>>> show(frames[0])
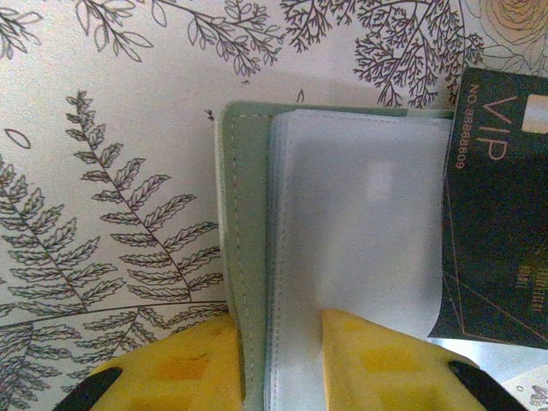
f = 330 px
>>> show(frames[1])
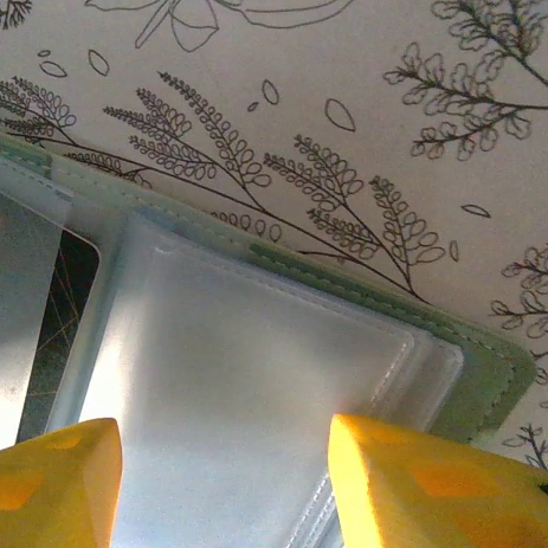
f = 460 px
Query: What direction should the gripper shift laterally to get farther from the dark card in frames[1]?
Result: right
